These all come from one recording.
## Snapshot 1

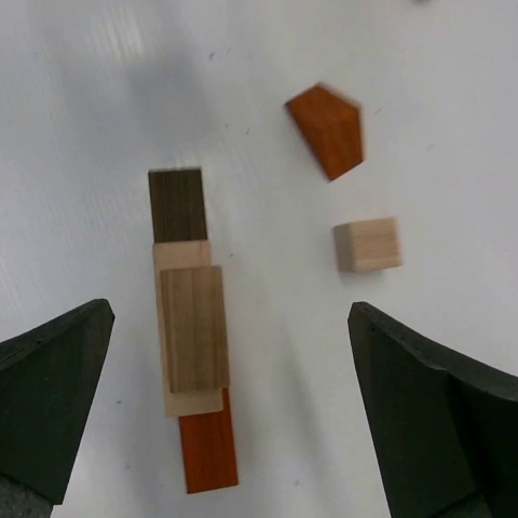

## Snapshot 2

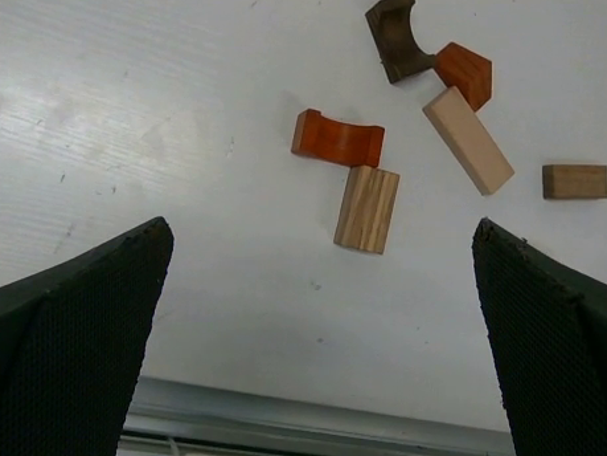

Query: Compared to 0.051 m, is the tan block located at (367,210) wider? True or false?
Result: False
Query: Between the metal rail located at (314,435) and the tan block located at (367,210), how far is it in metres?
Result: 0.17 m
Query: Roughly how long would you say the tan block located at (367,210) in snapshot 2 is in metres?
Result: 0.06 m
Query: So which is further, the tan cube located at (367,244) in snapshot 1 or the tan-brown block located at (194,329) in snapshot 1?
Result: The tan cube
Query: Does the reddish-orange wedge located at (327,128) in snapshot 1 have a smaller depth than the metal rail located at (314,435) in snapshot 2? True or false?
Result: True
